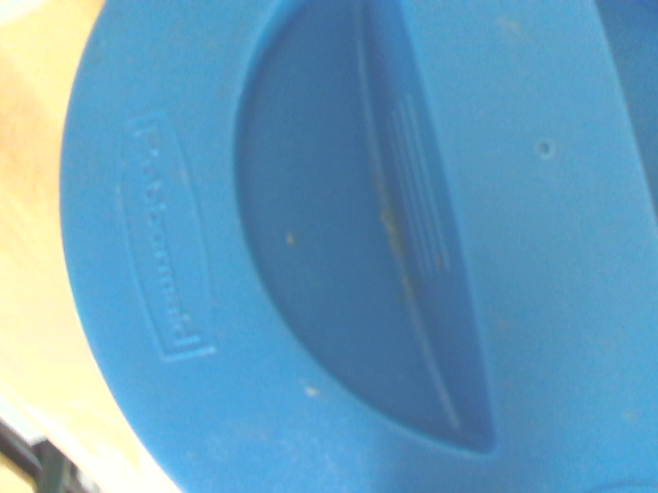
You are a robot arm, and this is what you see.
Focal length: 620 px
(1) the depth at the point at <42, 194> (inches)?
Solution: 15.2 inches.
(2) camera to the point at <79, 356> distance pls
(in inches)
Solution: 17.3 inches.
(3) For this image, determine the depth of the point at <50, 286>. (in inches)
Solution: 16.3 inches.
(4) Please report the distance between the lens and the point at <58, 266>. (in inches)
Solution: 16.1 inches.
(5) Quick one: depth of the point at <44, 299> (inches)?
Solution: 16.4 inches.
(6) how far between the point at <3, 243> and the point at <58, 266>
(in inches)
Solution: 1.4 inches.
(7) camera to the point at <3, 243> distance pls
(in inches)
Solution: 15.5 inches.
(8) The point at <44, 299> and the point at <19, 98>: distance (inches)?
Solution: 5.3 inches.
